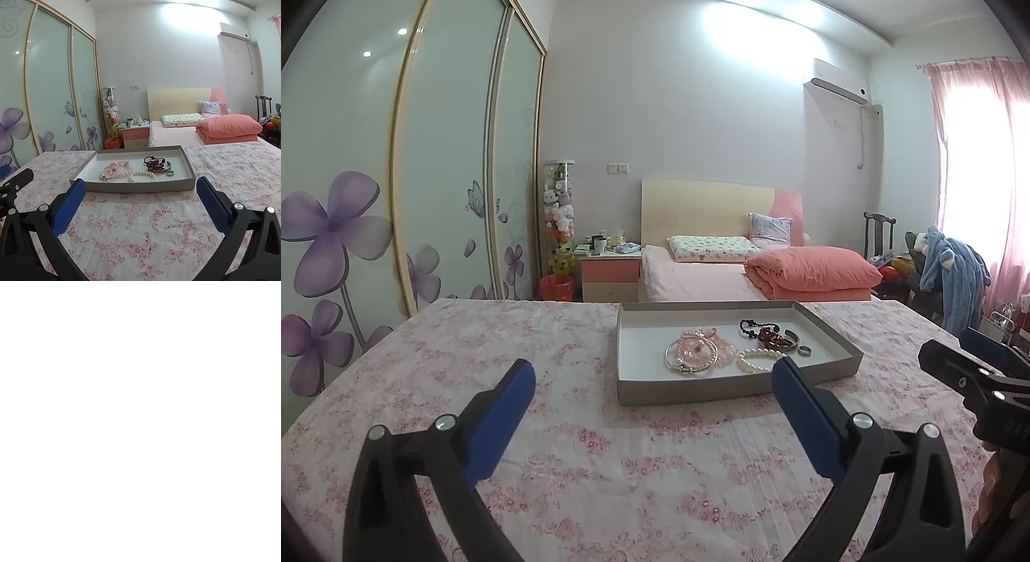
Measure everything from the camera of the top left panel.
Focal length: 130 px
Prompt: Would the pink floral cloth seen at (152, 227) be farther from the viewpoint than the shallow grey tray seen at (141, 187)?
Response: Nope.

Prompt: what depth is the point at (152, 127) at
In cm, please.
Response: Approximately 201.6 cm.

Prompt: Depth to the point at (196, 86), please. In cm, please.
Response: Approximately 214.1 cm.

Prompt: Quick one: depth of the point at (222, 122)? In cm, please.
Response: Approximately 115.7 cm.

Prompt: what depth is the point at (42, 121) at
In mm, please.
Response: Approximately 1017 mm.

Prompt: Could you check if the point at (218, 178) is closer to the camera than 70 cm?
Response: Yep.

